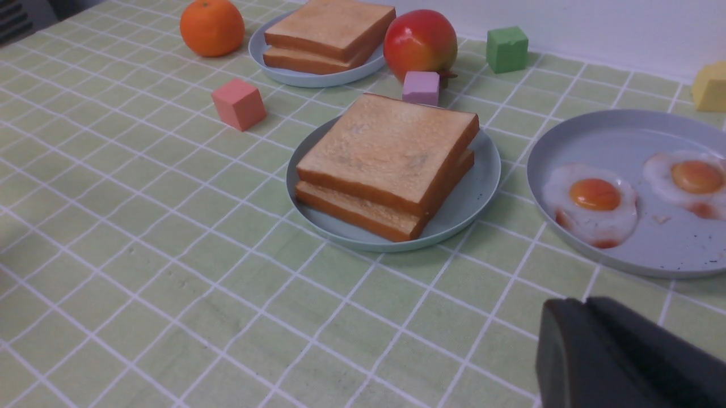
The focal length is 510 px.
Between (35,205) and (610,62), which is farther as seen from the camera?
(610,62)

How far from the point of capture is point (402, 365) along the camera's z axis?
336 millimetres

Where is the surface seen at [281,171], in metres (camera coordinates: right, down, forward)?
(-0.088, -0.039, 0.488)

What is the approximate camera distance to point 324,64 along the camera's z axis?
22.96 inches

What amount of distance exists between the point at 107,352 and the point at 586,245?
13.66 inches

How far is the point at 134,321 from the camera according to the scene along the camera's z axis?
0.381 m

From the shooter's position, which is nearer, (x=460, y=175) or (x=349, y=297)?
(x=349, y=297)

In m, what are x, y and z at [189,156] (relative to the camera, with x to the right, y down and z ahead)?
(-0.185, -0.058, 0.518)

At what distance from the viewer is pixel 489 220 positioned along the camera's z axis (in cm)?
41.9

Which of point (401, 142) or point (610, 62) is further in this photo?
point (610, 62)

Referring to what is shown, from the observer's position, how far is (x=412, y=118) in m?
0.448

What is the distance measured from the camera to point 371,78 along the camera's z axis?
1.931 ft

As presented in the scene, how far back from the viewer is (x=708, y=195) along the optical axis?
40.4 cm

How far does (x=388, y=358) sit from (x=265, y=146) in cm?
26.9

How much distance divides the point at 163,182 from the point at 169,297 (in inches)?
5.69

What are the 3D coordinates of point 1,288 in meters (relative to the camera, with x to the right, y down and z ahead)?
(-0.300, 0.060, 0.415)

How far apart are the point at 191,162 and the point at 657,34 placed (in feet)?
1.586

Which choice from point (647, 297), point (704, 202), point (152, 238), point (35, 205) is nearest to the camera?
point (647, 297)

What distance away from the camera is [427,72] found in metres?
0.517

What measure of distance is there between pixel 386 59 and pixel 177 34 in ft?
1.128

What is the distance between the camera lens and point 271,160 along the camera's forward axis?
1.646 feet

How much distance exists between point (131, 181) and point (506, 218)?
35.2 centimetres

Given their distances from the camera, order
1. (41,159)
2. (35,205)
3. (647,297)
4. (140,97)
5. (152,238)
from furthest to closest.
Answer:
1. (140,97)
2. (41,159)
3. (35,205)
4. (152,238)
5. (647,297)
